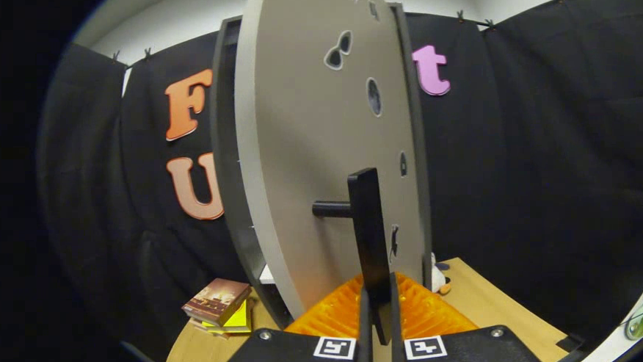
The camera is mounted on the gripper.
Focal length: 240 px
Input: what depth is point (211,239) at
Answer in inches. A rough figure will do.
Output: about 38 in
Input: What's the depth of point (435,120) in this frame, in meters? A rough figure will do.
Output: about 0.83 m
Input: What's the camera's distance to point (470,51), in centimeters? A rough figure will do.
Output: about 75 cm
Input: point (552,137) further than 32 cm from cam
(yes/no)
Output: yes
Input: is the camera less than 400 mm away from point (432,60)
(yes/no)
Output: no
